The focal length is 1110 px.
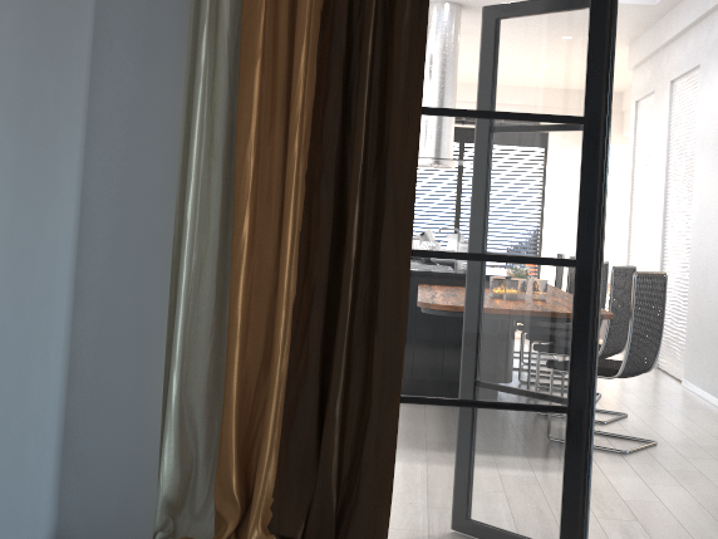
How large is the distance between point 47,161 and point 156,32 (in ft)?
2.11

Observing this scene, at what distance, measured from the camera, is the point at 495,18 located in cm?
395

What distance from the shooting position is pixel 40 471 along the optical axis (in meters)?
3.66

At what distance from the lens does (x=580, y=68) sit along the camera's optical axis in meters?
3.94

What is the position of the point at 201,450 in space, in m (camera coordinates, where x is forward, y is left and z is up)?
(3.78, 0.52, -0.60)

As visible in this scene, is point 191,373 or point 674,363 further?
point 674,363

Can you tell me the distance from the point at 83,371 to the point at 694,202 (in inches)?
257

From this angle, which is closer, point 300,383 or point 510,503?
point 300,383

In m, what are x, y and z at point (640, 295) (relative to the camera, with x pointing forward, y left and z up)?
(6.27, -1.60, -0.15)

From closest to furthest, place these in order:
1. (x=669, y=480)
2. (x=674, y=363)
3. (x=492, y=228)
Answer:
(x=492, y=228) < (x=669, y=480) < (x=674, y=363)

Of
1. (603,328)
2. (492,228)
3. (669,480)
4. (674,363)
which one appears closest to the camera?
(492,228)

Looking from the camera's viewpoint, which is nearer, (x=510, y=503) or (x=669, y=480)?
(x=510, y=503)

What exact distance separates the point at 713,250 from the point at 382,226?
5.55 metres

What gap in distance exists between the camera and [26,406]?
3.48m

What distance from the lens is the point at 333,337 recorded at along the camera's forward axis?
373 centimetres

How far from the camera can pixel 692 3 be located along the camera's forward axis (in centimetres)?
931

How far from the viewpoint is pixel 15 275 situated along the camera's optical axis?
3.28 m

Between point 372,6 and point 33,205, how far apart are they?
4.07 feet

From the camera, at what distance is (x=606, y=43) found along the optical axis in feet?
12.9

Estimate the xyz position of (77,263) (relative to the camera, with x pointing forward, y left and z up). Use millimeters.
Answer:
(3845, 958, 24)

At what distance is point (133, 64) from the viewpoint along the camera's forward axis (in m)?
3.81

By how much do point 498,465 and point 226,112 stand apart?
5.16 ft

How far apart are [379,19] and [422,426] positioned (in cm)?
145
